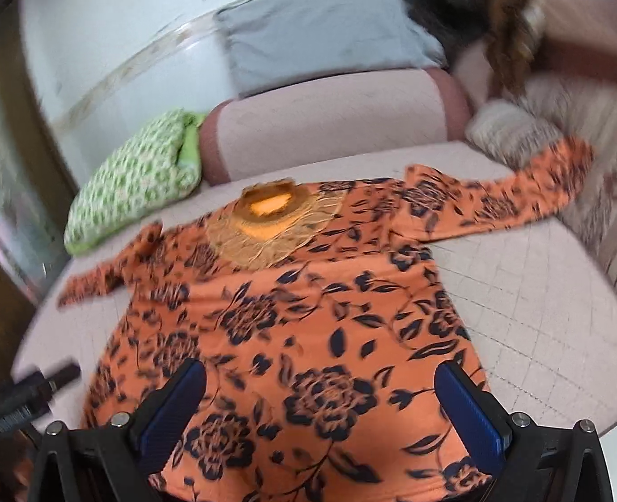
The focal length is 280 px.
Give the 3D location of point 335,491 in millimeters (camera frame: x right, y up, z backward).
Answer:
(20, -183, -152)

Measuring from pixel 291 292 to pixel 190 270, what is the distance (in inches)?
8.09

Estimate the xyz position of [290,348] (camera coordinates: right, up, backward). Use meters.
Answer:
(-0.018, -0.097, -0.264)

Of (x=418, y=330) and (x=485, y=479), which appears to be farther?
(x=418, y=330)

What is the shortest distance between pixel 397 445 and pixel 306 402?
3.49 inches

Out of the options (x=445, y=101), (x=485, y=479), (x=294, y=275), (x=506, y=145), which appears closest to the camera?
(x=485, y=479)

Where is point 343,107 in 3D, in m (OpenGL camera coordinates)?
(0.085, 0.366, -0.629)

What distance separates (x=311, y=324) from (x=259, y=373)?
74 millimetres

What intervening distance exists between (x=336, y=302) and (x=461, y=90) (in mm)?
718

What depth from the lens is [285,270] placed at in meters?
0.329

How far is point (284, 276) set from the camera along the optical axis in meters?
0.325

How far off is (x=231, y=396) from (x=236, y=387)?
0.011 metres

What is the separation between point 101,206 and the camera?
0.602 m

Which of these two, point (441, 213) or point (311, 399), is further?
point (441, 213)

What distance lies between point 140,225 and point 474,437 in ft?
2.568

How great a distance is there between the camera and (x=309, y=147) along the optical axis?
67.3cm

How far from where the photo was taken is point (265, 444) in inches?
7.58

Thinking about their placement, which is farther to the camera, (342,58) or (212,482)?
(342,58)

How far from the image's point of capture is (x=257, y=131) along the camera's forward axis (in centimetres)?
67.6

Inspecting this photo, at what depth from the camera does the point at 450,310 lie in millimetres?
249

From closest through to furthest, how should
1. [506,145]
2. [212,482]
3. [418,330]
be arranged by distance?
[212,482] < [418,330] < [506,145]

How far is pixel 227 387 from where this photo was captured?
0.242 meters

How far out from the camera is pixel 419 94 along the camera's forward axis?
1.945 feet
